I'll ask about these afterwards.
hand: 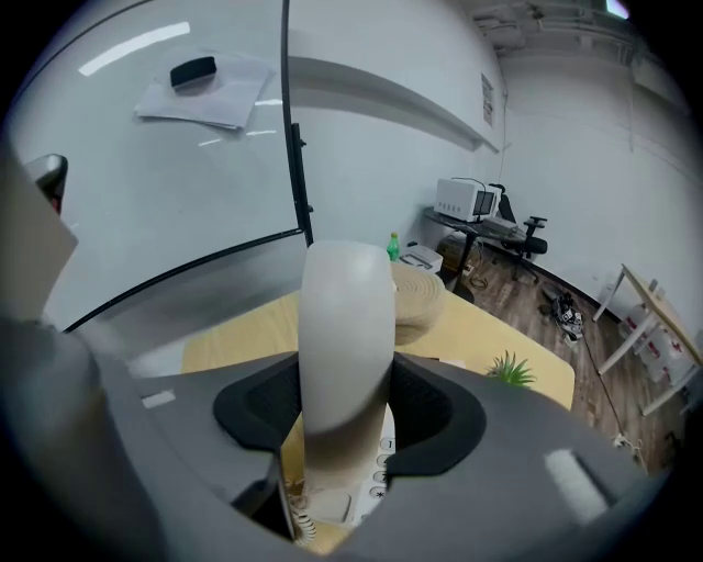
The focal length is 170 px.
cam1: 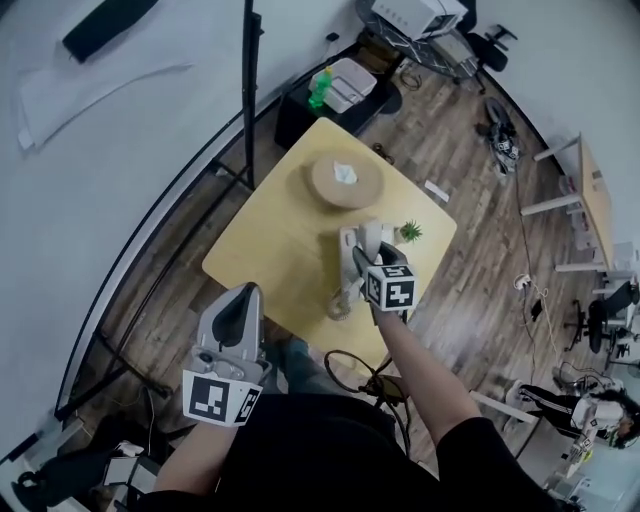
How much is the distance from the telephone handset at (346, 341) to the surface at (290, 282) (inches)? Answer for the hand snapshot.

approximately 35.7 in

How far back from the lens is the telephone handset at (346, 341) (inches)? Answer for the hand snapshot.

approximately 2.9 in

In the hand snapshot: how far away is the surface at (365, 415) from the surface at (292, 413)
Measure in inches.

approximately 1.5 in

